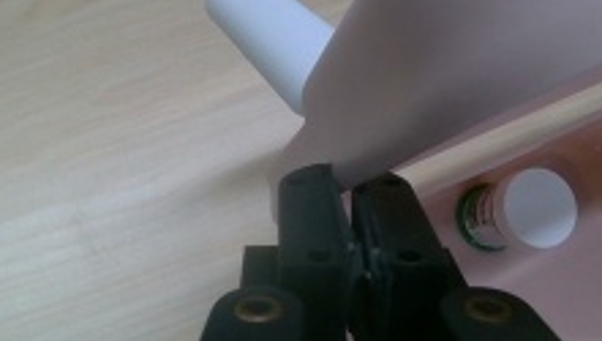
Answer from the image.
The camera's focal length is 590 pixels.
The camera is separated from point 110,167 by 32 centimeters.
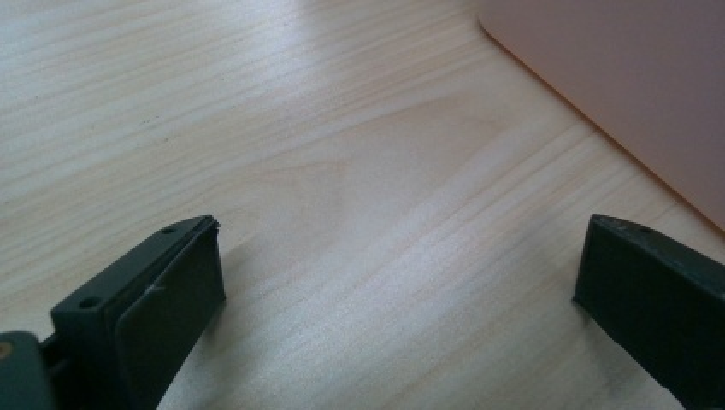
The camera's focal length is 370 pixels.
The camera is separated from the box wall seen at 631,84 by 10 centimeters.
